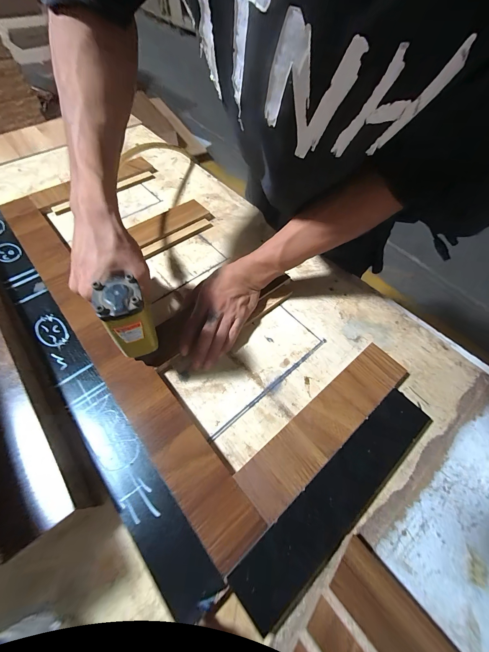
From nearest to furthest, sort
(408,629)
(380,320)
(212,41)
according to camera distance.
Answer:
(212,41) < (408,629) < (380,320)

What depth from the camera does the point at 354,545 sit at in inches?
10.55

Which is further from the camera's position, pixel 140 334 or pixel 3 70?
pixel 3 70

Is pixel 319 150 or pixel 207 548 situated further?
pixel 207 548

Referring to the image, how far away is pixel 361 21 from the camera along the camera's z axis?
13.2 cm

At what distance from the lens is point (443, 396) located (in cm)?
37.6

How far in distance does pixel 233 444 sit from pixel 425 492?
0.763ft

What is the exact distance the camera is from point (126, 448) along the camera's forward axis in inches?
12.40

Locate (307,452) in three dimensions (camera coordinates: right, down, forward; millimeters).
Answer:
(75, 151, 317)

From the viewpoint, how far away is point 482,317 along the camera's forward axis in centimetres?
141.4

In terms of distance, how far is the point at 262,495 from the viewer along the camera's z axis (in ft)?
0.965

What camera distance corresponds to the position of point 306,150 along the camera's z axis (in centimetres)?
22.7

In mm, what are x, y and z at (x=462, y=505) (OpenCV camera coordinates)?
(251, 206, 307)

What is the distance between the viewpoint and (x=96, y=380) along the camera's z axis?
0.362 meters

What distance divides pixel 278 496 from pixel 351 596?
0.097 m

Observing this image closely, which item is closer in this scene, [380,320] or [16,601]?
[16,601]

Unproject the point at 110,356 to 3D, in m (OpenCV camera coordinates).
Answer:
(-0.189, 0.043, 0.378)

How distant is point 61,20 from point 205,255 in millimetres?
318

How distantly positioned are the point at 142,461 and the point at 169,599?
12.5cm

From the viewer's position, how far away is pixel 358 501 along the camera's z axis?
297 millimetres

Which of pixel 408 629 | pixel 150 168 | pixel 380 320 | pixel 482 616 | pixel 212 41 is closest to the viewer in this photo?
pixel 212 41

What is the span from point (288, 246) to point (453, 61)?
0.228 meters

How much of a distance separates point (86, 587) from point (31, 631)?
4.7 centimetres
